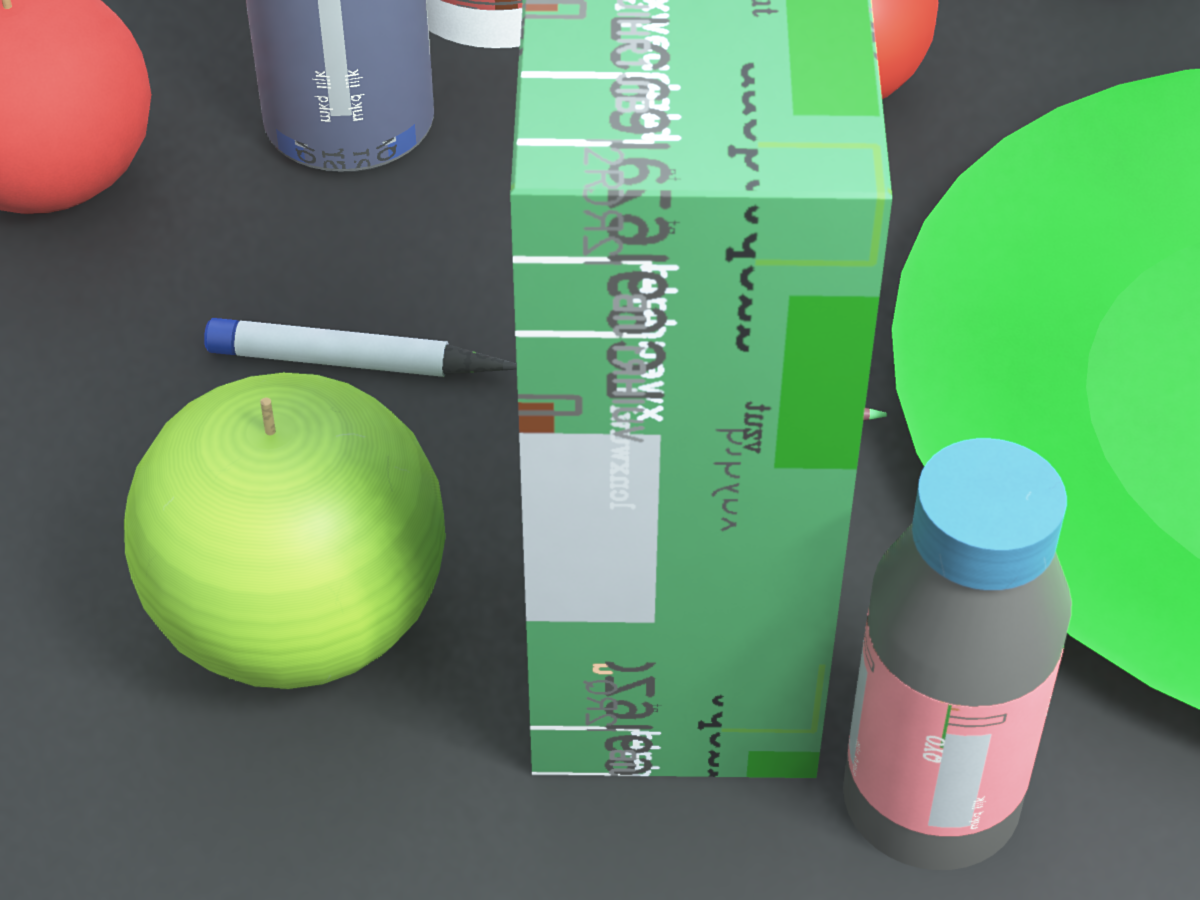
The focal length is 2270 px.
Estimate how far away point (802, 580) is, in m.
0.490
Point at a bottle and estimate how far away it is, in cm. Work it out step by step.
Pixel: (959, 658)
Opposite edges: (865, 631), (1055, 676)
Size in the image = sqrt((1055 - 865)^2 + (676 - 631)^2) = 195 px
Real size: about 4.1 cm
Depth = focal length * real size / size in the image = 2270 * 4.1 / 195 = 47.7 cm
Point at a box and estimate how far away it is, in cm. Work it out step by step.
Pixel: (691, 371)
Opposite edges: (518, 389), (866, 389)
Size in the image = 866 - 518 = 348 px
Real size: about 6.8 cm
Depth = focal length * real size / size in the image = 2270 * 6.8 / 348 = 44.4 cm
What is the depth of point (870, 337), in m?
0.434
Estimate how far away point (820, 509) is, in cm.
47.2
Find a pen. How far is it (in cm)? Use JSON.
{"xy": [345, 349], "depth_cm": 63.2}
